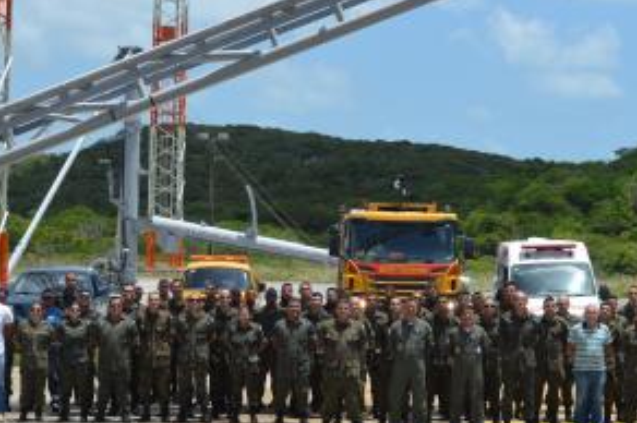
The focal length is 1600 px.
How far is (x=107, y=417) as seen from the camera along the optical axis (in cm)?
2046

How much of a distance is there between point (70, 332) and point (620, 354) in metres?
6.69

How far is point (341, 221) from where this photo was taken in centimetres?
2681

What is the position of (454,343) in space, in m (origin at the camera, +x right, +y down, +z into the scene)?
(1.62, 1.57, 18.92)

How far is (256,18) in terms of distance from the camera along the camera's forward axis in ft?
68.6

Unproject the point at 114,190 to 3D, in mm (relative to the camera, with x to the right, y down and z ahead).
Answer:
(-5107, -523, 40368)

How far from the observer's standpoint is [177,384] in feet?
65.2

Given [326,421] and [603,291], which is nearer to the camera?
[326,421]

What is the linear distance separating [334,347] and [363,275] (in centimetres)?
750

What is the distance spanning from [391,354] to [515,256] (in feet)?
24.7

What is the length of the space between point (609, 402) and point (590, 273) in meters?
5.40

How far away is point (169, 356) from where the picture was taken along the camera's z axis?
1990 centimetres

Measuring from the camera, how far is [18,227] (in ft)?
259

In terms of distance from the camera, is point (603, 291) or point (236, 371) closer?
point (236, 371)

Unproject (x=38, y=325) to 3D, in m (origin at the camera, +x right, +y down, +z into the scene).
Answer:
(-3.42, 1.40, 19.76)

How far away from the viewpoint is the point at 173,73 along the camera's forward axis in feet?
70.2

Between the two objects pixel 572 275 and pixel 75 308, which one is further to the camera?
pixel 572 275

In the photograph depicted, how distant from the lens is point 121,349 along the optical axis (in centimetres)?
1971

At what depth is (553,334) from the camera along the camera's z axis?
63.0 feet

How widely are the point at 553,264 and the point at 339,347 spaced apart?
785 centimetres

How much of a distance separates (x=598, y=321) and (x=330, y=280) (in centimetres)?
5052
